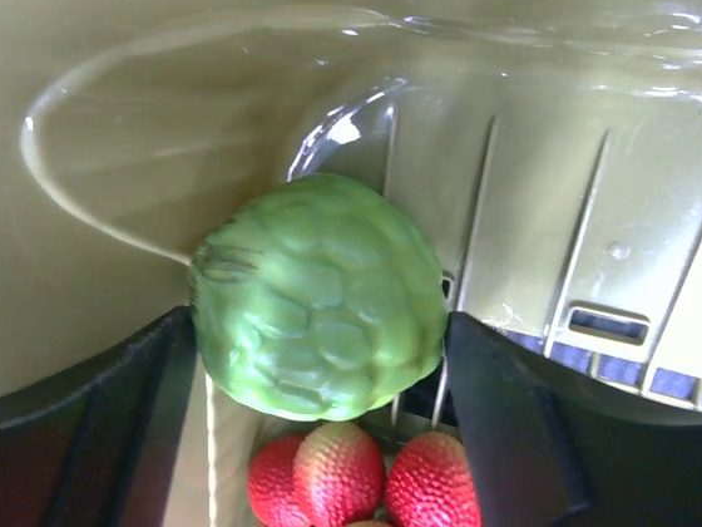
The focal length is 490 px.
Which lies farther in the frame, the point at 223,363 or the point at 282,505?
the point at 282,505

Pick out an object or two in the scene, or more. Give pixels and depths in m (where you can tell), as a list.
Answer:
- olive basket [182,106]
- bumpy green fruit [320,294]: 0.120 m

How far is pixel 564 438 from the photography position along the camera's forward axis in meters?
0.077

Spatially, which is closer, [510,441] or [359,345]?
[510,441]

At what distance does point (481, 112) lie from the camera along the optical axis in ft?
0.502

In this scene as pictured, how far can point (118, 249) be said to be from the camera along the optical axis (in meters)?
0.124

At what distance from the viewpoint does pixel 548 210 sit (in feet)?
0.513

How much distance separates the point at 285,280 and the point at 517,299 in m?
0.089

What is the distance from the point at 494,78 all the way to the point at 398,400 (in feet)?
0.416

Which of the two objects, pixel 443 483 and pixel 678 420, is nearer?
pixel 678 420

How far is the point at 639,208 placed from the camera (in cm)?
14.9

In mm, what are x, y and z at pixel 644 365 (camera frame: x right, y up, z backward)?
(97, -34, -165)

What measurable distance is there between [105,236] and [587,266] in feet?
0.468

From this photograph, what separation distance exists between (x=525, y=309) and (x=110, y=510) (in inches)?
5.36

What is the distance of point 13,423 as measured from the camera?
6.4 centimetres

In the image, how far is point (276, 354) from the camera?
11.9 centimetres

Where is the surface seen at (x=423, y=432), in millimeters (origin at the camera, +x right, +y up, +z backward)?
(30, -69, -204)

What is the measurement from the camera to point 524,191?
0.156m
